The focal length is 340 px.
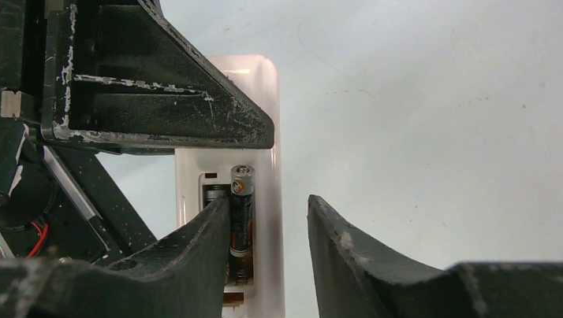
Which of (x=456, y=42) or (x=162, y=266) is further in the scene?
(x=456, y=42)

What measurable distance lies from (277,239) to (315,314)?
0.211 m

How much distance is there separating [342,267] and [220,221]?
0.173 feet

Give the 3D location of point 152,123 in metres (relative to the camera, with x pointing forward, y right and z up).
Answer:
(0.134, -0.052, 0.014)

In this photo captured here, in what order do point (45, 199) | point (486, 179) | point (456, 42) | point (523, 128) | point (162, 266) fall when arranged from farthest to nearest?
point (456, 42), point (523, 128), point (486, 179), point (45, 199), point (162, 266)

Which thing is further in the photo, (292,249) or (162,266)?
(292,249)

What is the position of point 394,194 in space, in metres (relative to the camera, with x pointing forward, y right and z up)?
(0.384, 0.127, -0.040)

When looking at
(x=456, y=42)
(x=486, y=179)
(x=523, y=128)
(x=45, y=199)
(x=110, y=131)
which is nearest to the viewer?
(x=110, y=131)

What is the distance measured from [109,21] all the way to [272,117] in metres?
0.077

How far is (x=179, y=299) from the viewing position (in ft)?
0.212

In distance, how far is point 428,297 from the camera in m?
0.044

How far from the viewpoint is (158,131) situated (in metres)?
0.135

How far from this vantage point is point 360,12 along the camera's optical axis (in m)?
0.509

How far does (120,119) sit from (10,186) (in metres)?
0.198

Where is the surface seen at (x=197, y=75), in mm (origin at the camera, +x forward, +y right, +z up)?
(138, -34, 34)

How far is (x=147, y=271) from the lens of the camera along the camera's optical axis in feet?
0.223

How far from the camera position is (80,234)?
33.4 centimetres

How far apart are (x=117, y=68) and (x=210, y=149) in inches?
1.96

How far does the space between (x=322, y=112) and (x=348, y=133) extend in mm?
42

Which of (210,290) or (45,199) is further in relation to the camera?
(45,199)

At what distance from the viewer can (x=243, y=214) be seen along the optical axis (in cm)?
14.3

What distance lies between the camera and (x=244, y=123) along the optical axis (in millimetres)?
138

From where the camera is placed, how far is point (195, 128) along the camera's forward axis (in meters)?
0.136
